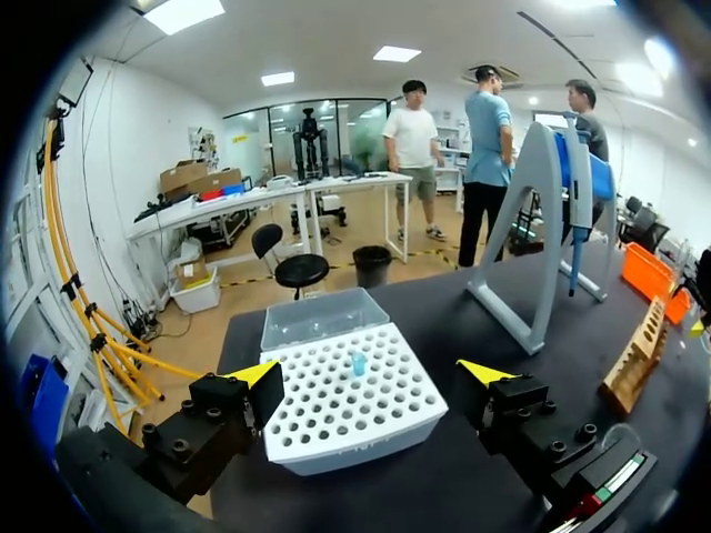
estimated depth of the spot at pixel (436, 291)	37 centimeters.
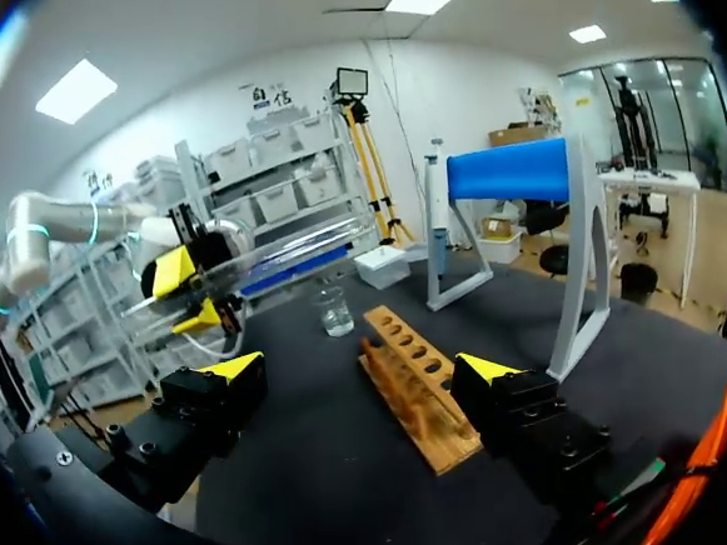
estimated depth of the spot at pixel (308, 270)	188 centimeters.
